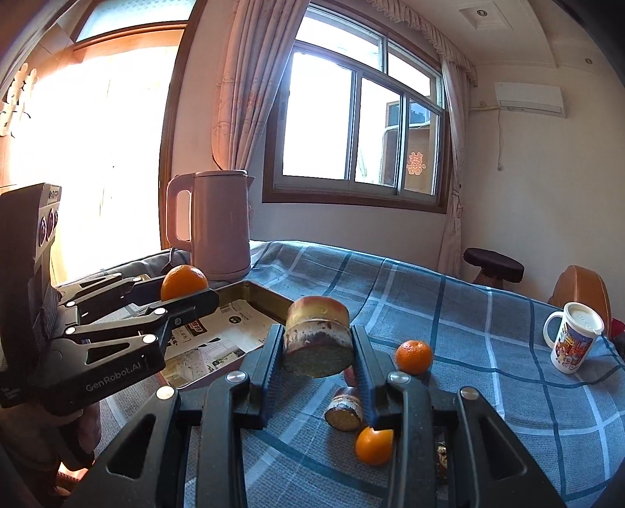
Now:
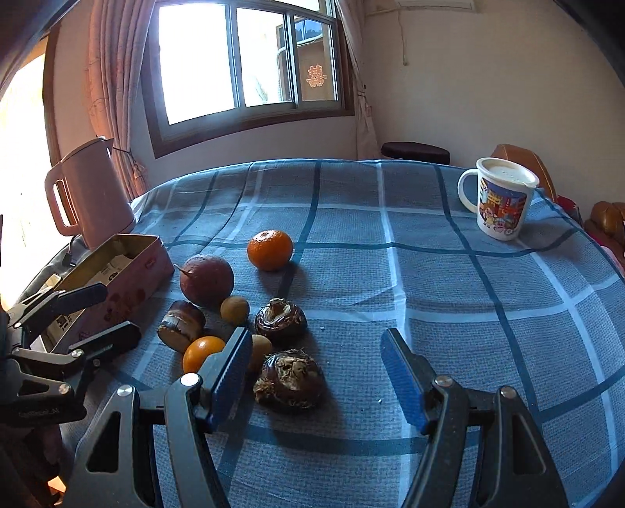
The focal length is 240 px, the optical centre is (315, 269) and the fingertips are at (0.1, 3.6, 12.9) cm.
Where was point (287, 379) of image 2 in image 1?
[444, 461]
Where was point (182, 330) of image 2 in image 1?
[359, 415]
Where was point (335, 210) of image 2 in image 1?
[452, 328]
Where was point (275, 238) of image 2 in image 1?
[423, 351]
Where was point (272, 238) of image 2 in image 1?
[422, 350]
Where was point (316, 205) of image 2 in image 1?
[438, 320]
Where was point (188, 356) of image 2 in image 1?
[365, 439]
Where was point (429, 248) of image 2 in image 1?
[518, 376]
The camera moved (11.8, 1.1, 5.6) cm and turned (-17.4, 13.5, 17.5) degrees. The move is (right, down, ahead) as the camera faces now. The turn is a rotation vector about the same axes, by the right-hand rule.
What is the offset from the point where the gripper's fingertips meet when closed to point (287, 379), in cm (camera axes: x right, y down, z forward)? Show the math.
Match in image 1: (444, 461)
Lens distortion: too large to triangulate
Depth ≈ 12.7 cm
Right of the camera ≈ -1.6 cm
Down from the camera ≈ 6.3 cm
Offset = (right, down, depth) − fingertips = (-1.6, 6.3, 12.7) − (0.1, 3.6, 12.9) = (-1.7, 2.7, -0.2) cm
Between the fingers? no
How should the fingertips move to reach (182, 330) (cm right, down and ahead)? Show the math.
Match in image 1: (359, 415)
Lens distortion: too large to triangulate
Depth ≈ 15.6 cm
Right of the camera ≈ -10.0 cm
Down from the camera ≈ 4.5 cm
Offset = (right, down, depth) − fingertips = (-10.0, 4.5, 15.6) − (0.1, 3.6, 12.9) = (-10.1, 0.9, 2.7) cm
Between the fingers? no
